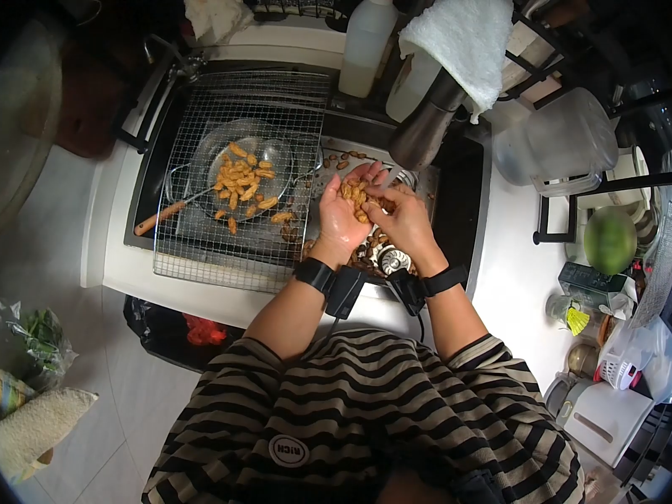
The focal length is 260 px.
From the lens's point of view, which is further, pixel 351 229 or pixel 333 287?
pixel 351 229

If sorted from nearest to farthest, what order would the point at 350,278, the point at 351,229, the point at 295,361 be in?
1. the point at 295,361
2. the point at 350,278
3. the point at 351,229

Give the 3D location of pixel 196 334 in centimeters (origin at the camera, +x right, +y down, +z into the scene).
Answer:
(-35.6, 20.7, 56.5)

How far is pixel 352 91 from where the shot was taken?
429 millimetres

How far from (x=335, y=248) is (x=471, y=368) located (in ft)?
0.821

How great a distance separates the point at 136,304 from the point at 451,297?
699 mm

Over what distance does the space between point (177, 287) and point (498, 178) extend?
70.0 centimetres

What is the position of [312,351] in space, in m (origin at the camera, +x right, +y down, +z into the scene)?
(-0.034, 0.143, 0.353)

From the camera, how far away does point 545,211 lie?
0.470 meters

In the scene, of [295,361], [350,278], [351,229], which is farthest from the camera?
[351,229]

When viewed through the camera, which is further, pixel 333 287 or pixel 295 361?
pixel 333 287

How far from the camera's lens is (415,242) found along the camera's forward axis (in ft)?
1.077

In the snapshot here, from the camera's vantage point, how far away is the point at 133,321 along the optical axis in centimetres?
51.5

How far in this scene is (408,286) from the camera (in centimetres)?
35.0

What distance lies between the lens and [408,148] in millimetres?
232

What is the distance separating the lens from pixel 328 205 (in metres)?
0.370

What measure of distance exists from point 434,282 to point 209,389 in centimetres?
30.0

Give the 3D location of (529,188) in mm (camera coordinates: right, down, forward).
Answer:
(468, -162, 485)

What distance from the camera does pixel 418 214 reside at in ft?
1.102

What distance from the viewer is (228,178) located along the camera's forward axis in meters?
0.407

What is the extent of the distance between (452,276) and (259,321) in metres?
0.259

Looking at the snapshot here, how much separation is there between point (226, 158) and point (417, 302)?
409 millimetres
